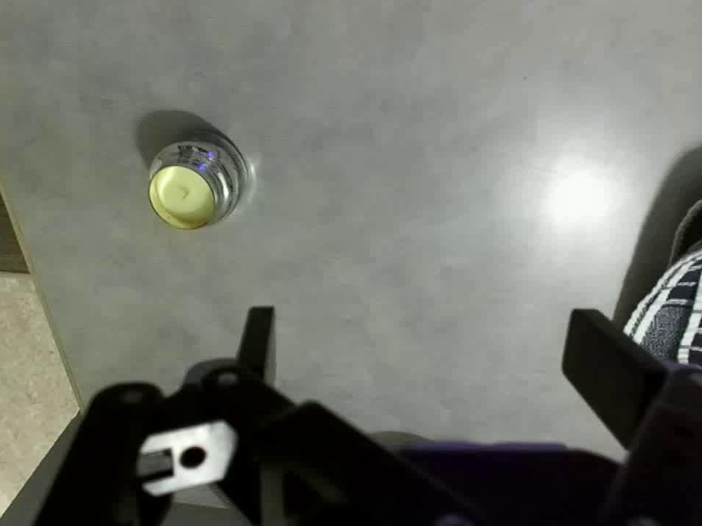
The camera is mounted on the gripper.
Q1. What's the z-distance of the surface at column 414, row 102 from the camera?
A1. Roughly 44.5 cm.

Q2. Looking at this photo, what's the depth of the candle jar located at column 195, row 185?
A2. I'd say 45.6 cm.

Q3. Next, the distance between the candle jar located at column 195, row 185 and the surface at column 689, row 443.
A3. My estimate is 42.3 cm.

